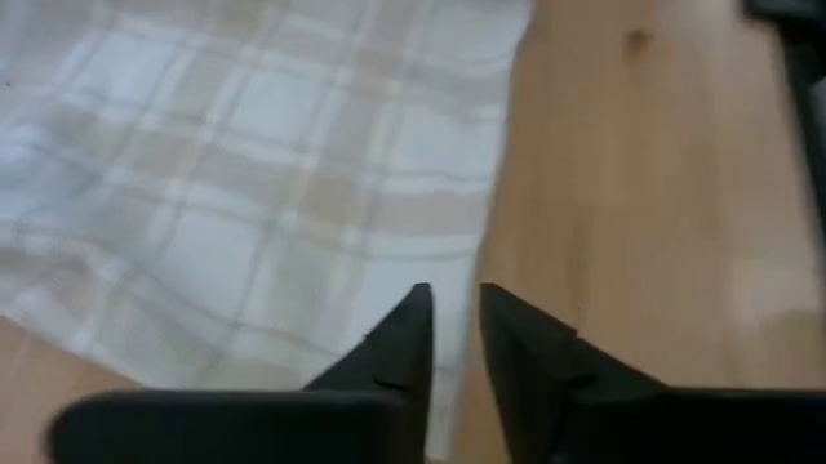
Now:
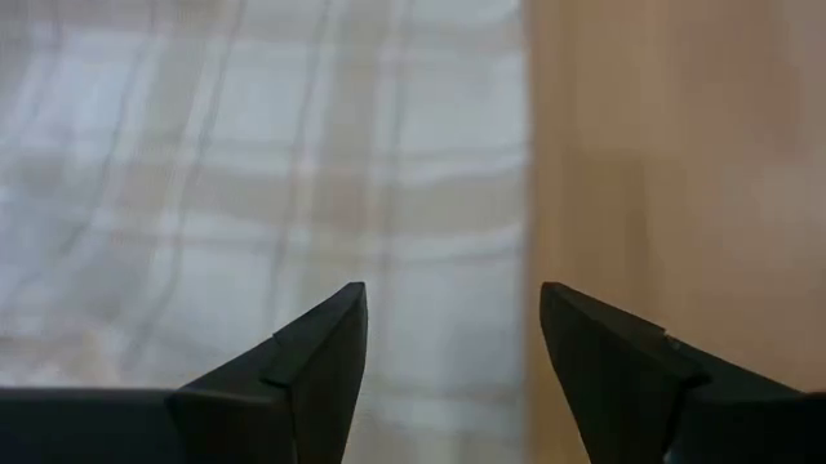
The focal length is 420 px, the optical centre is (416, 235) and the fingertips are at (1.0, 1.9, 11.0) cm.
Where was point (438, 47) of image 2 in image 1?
[436, 87]
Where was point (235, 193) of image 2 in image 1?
[240, 175]
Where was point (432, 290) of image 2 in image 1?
[396, 280]
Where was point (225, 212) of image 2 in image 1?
[228, 188]
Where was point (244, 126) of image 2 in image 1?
[259, 122]
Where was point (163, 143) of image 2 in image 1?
[185, 123]
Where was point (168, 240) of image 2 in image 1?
[172, 202]
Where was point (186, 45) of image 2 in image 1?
[223, 47]
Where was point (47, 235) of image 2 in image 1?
[64, 177]
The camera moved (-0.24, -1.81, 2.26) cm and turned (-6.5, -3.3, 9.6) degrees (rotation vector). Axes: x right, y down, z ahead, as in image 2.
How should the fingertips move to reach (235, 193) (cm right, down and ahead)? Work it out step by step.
Match in image 1: (240, 175)
Lens distortion: small
With the camera's turn undone = (240, 175) rotated by (6.5, 3.3, -9.6) degrees = (253, 156)
Disparity in y = 156 − 193 = -37 px
Pixels from centre = 156 − 235 = -79 px
Depth = (focal length × move down − pixels from centre × move ahead) / disparity = (420 × (-1.81) − (-79) × 2.26) / (-37) = (-760.2 − (-178.54)) / (-37) = -581.66 / (-37) = 15.7 cm
Right of the camera = (x − centre x) × depth / focal length = (235 − 416) × 15.7 / 420 = -6.8 cm
Down from the camera = (y − centre y) × depth / focal length = (193 − 235) × 15.7 / 420 = -1.6 cm
From the fingertips = (right, down, depth) − fingertips = (-6.8, -1.6, 15.7) − (1.0, 1.9, 11.0) = (-7.8, -3.5, 4.7) cm
Between the fingers? no
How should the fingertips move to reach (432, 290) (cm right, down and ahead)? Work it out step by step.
Match in image 1: (396, 280)
Lens distortion: small
With the camera's turn undone = (396, 280) rotated by (6.5, 3.3, -9.6) degrees = (424, 233)
Disparity in y = 233 − 290 = -57 px
Pixels from centre = 233 − 235 = -2 px
Depth = (focal length × move down − pixels from centre × move ahead) / disparity = (420 × (-1.81) − (-2) × 2.26) / (-57) = (-760.2 − (-4.52)) / (-57) = -755.68 / (-57) = 13.3 cm
Right of the camera = (x − centre x) × depth / focal length = (432 − 416) × 13.3 / 420 = 0.5 cm
Down from the camera = (y − centre y) × depth / focal length = (290 − 235) × 13.3 / 420 = 1.7 cm
From the fingertips = (right, down, depth) − fingertips = (0.5, 1.7, 13.3) − (1.0, 1.9, 11.0) = (-0.5, -0.2, 2.3) cm
Between the fingers? no
